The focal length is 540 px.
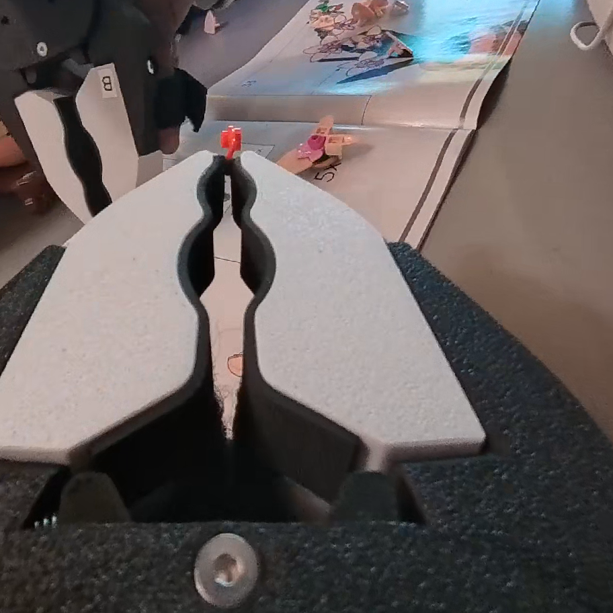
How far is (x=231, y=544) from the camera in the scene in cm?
5.7

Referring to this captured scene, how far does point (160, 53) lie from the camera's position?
214 millimetres

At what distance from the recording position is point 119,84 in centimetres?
20.2

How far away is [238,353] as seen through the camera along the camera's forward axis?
208mm

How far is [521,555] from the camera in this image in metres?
0.064

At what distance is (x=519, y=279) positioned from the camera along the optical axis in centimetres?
19.6

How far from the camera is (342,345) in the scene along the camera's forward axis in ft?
0.264

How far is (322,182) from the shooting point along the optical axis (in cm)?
25.4
